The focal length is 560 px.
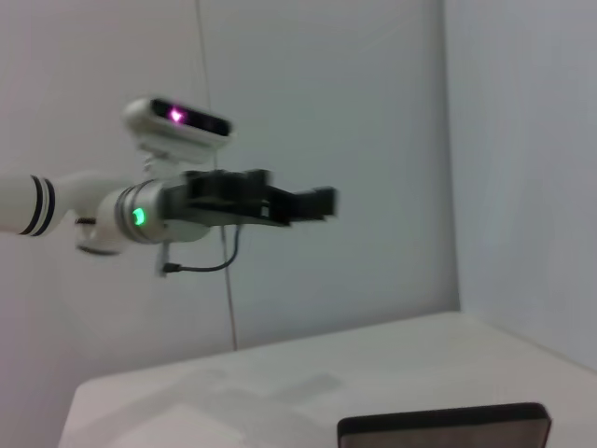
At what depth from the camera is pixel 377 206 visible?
0.871 metres

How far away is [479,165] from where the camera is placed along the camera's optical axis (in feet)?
2.620

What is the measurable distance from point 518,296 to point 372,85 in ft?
1.191

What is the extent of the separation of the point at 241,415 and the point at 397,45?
0.562m

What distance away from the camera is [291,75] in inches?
31.88

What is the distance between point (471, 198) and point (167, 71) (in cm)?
46.5

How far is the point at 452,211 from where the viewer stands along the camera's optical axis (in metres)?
0.895

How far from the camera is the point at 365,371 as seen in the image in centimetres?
71.7

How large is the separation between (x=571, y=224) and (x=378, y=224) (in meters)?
0.298

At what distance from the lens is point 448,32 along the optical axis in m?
0.831

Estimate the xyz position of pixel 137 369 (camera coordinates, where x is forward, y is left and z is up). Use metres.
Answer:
(0.820, 0.241, -0.207)

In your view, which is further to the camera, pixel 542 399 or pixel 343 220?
pixel 343 220

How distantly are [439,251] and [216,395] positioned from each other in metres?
0.421

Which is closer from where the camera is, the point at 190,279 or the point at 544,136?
the point at 544,136

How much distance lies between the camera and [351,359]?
76.0 centimetres

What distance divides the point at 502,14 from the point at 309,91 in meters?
0.272

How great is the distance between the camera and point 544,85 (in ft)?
2.153

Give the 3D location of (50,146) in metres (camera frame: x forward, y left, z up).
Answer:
(0.753, 0.335, 0.105)

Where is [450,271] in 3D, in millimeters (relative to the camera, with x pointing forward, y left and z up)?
(915, -235, -74)

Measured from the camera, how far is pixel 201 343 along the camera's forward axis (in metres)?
0.838
